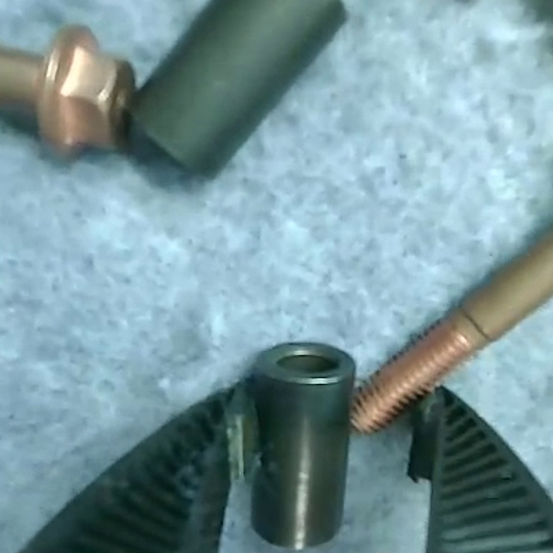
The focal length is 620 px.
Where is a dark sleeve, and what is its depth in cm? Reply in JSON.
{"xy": [301, 451], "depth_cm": 10.7}
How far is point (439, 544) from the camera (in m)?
0.084
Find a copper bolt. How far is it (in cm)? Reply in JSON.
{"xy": [550, 264], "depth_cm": 10.9}
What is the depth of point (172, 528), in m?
0.086
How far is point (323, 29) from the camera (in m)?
0.094
